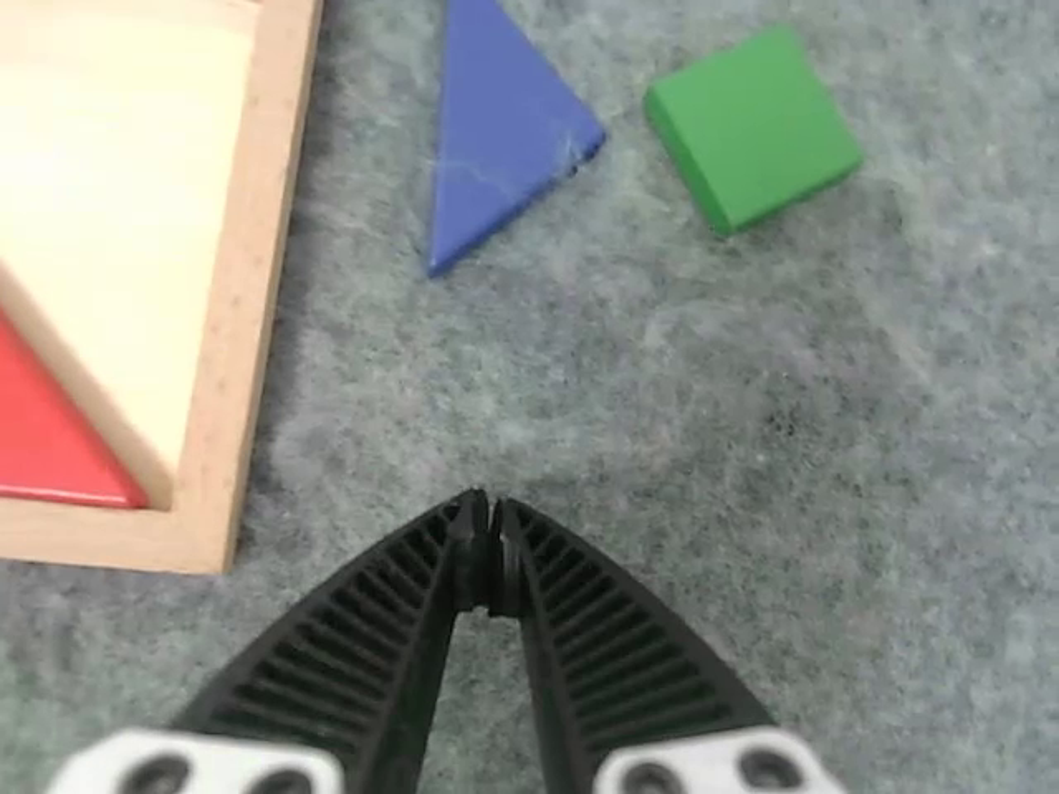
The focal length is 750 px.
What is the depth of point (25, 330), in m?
0.138
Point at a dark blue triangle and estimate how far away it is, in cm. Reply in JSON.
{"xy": [517, 131], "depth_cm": 15.7}
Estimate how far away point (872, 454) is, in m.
0.167
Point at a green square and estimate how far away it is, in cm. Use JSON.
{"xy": [755, 136], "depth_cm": 16.5}
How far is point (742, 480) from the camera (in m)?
0.160
